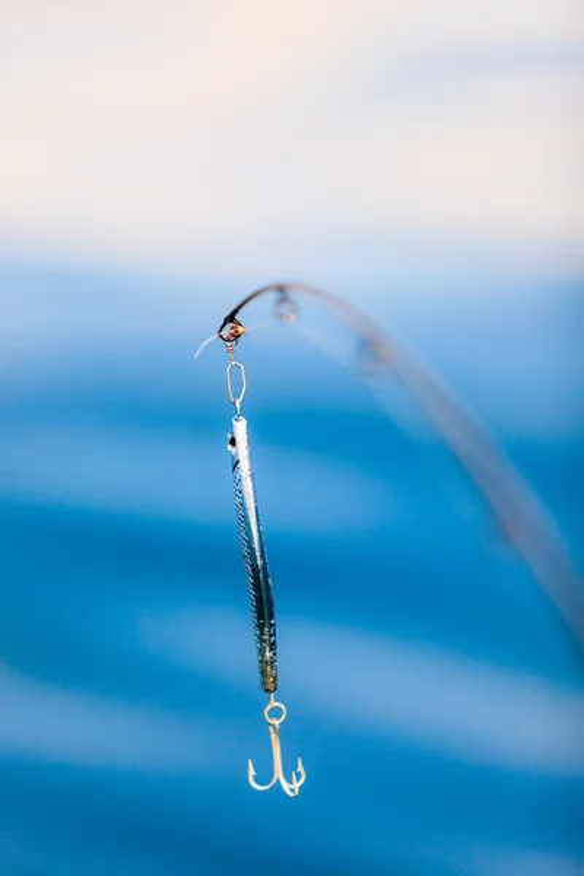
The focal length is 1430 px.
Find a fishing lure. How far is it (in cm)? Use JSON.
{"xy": [254, 575], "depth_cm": 42.6}
